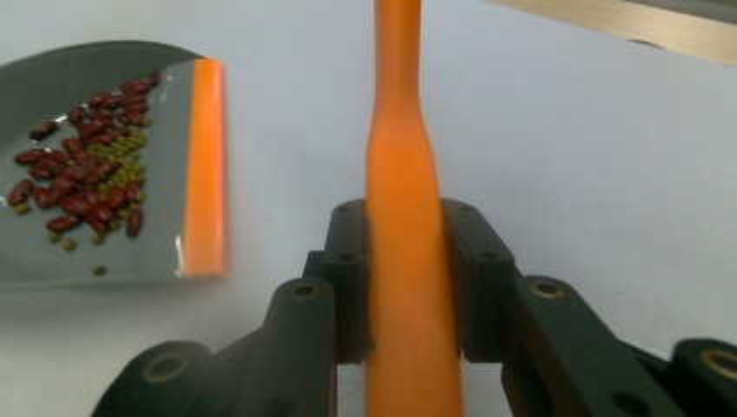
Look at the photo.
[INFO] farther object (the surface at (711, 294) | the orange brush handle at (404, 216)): the surface at (711, 294)
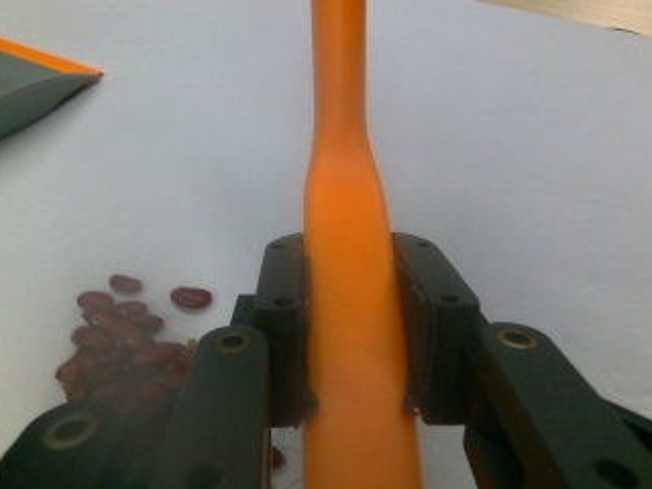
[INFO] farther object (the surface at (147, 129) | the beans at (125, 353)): the surface at (147, 129)
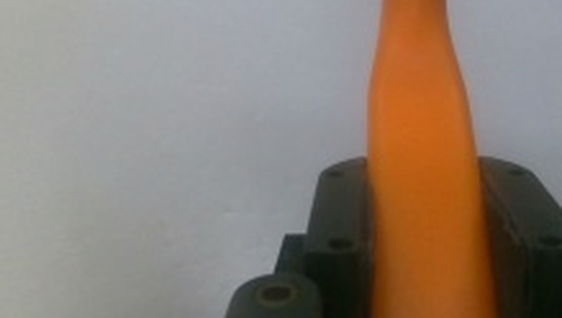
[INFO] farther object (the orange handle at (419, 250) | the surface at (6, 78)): the surface at (6, 78)
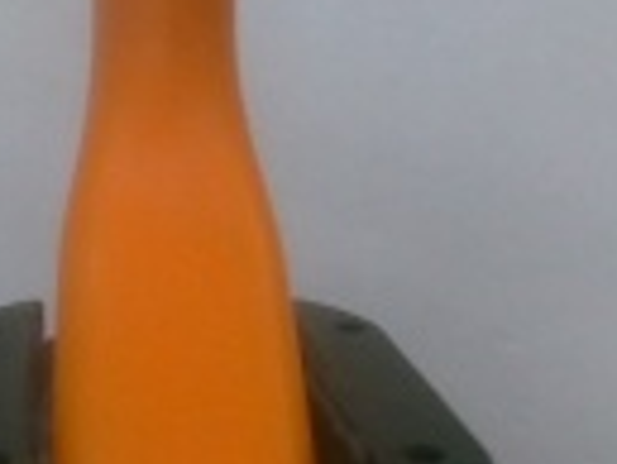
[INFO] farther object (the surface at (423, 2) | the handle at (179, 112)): the surface at (423, 2)
